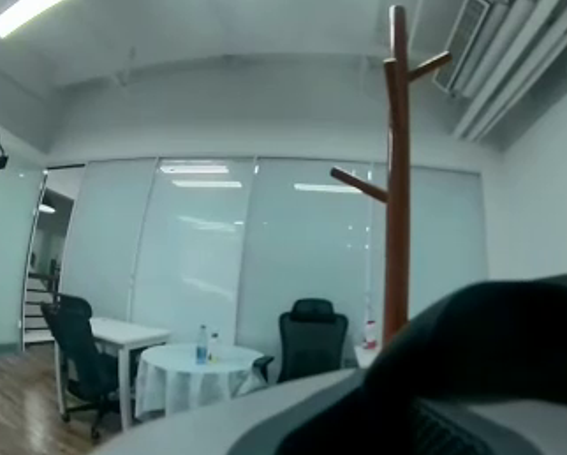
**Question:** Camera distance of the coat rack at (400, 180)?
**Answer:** 0.32 m

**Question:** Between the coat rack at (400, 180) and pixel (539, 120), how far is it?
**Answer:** 2.50 m

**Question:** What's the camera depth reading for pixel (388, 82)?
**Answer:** 0.30 m

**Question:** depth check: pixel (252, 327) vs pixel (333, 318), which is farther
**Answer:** pixel (252, 327)

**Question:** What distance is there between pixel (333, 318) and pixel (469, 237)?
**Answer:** 1.46 m

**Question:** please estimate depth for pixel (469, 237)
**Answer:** 2.02 m

